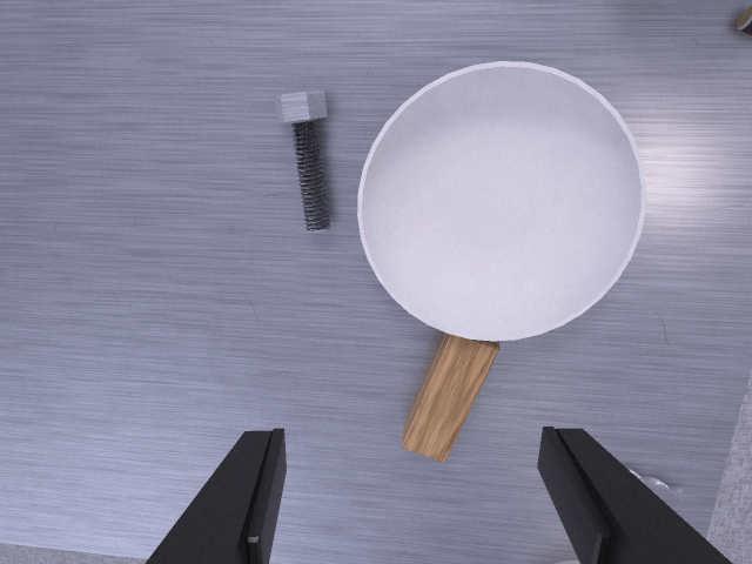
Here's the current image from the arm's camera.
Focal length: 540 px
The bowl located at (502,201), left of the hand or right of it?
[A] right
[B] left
A
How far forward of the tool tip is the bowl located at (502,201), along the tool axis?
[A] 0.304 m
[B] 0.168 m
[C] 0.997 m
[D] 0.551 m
A
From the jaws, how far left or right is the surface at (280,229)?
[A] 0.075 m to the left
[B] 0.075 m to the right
A
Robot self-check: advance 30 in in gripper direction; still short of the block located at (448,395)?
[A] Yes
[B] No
B
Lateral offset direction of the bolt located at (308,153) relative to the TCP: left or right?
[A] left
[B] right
A
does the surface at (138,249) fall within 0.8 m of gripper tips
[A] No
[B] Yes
B
